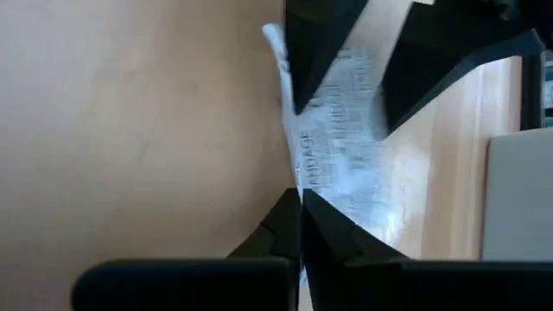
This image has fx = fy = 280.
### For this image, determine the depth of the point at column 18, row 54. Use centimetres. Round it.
7

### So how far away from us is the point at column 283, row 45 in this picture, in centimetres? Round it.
11

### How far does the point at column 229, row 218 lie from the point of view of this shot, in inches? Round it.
4

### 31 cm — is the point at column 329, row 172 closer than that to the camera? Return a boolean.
true

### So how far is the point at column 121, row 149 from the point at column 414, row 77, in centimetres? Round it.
13

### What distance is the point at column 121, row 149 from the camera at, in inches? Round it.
3

